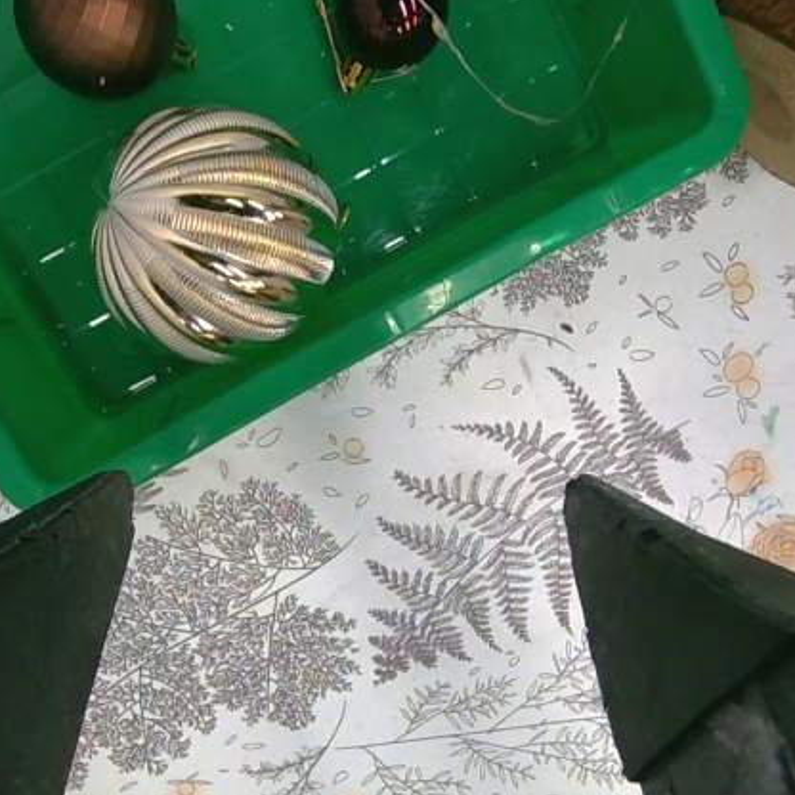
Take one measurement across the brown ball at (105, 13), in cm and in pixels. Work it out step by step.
Real size ≈ 4.6 cm
Edges: (16, 13), (174, 13)
Apparent size = 174 − 16 = 158 px
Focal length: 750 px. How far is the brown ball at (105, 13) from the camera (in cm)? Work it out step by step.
Depth = focal length × real size ÷ apparent size = 750 × 4.6 ÷ 158 = 21.8 cm
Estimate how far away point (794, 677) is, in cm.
7.2
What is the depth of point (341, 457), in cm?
28.5
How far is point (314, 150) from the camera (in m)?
0.264
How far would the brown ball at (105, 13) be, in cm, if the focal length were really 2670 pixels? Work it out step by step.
Depth = focal length × real size ÷ apparent size = 2670 × 4.6 ÷ 158 = 77.7 cm
